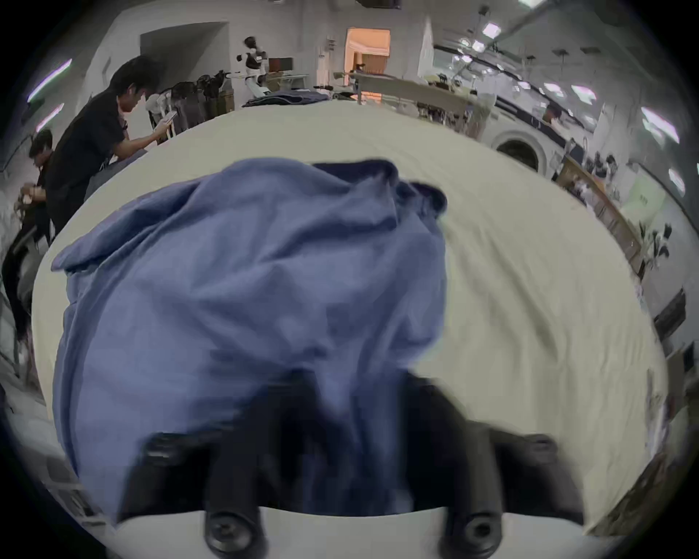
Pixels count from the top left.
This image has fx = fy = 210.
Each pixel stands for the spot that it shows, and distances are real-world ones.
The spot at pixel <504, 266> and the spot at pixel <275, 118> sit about 567 millimeters from each other.
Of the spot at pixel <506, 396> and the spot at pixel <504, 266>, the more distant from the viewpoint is the spot at pixel <504, 266>.
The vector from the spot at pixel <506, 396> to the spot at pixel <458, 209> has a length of 208 millimeters.
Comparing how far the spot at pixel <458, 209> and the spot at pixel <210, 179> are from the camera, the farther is the spot at pixel <458, 209>.
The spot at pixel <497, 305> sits 150 millimeters from the camera.
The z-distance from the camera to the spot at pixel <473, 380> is 117 millimeters.
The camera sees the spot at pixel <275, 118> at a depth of 396 millimeters.
